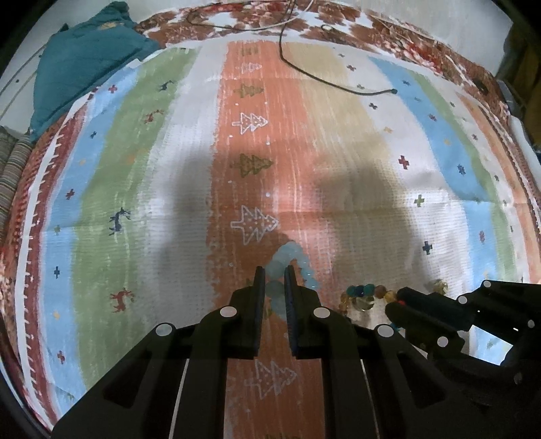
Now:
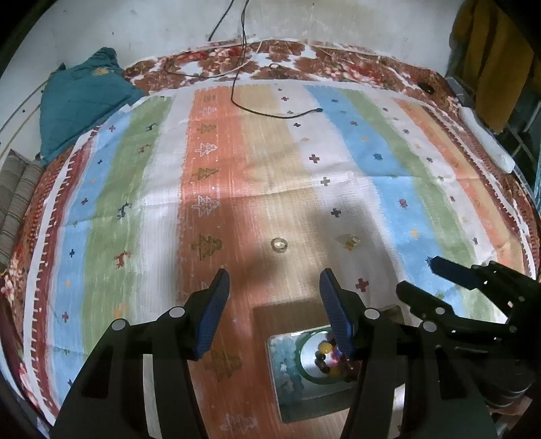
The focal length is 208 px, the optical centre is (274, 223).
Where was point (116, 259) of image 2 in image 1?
[114, 299]
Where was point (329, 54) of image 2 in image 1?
[387, 27]
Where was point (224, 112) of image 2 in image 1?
[272, 71]
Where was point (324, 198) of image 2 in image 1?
[418, 227]
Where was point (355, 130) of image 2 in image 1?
[437, 127]
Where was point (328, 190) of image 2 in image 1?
[422, 215]
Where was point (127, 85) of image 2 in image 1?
[137, 37]
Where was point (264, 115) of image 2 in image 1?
[329, 84]
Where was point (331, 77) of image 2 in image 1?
[393, 53]
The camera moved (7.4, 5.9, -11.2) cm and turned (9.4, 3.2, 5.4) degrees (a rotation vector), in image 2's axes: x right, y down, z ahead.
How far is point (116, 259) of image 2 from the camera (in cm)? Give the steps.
In image 1: (114, 299)
Lens distortion: too large to triangulate
Depth by eye ≈ 23.6 cm
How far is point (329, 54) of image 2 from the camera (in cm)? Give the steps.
In image 1: (387, 27)
Lens distortion: too large to triangulate
Depth by eye ≈ 61.6 cm
